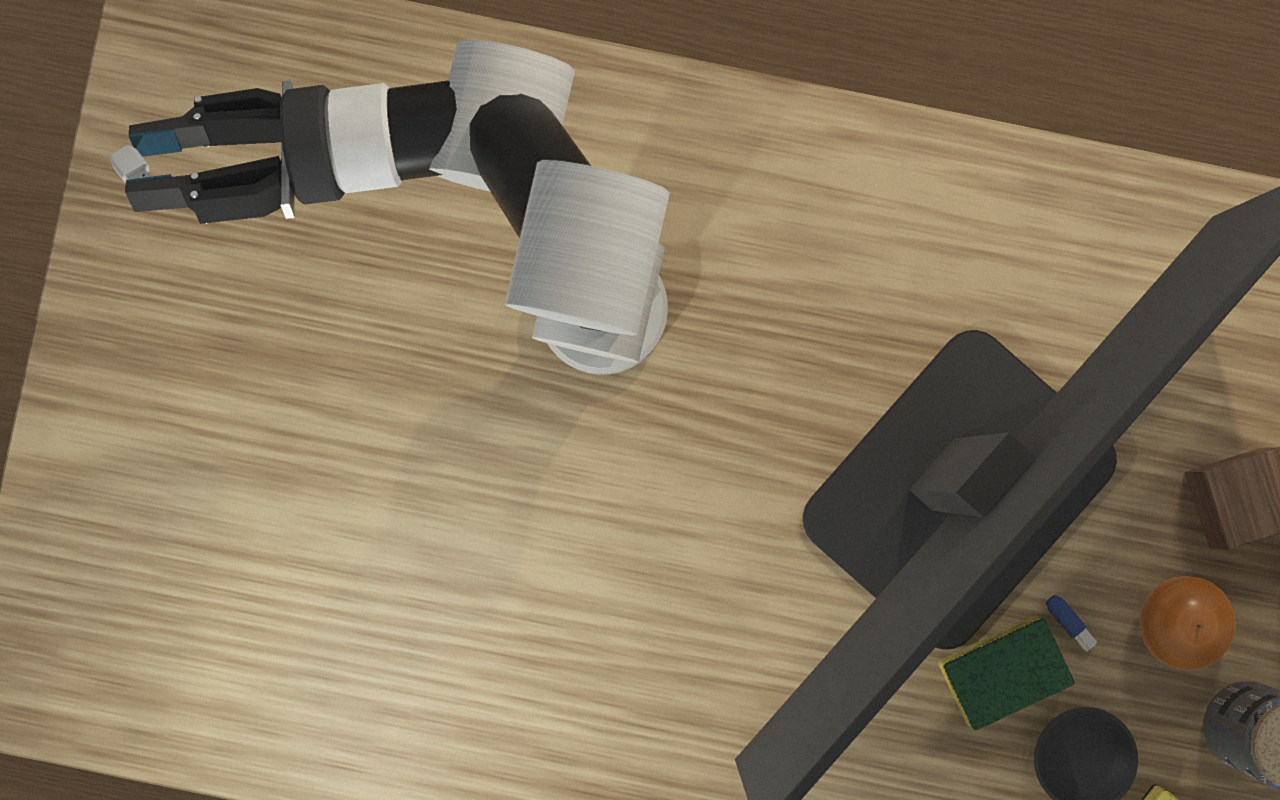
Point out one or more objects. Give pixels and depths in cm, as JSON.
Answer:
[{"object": "bowl", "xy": [1086, 756], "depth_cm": 181.0}, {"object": "sponge", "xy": [1006, 672], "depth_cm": 177.8}]

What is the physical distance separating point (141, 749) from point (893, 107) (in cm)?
79.6

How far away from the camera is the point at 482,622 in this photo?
181.8cm

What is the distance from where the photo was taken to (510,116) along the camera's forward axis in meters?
1.416

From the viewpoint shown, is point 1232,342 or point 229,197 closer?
point 229,197

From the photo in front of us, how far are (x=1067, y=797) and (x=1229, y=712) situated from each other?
0.485ft

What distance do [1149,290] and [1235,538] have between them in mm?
211

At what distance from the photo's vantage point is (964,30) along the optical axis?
2.755 meters

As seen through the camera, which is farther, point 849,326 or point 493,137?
point 849,326

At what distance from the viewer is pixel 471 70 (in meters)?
1.450

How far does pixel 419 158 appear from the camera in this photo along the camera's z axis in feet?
4.795

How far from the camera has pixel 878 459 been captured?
181.2cm

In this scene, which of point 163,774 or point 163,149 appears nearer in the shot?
point 163,149

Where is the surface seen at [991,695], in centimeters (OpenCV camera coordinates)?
(27.6, 23.2, 177.7)

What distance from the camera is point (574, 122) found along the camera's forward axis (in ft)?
6.007

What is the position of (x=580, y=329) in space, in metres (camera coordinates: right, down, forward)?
(-0.042, -0.050, 1.605)

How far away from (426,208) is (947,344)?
0.434 meters

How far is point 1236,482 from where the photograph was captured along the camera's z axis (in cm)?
175.7
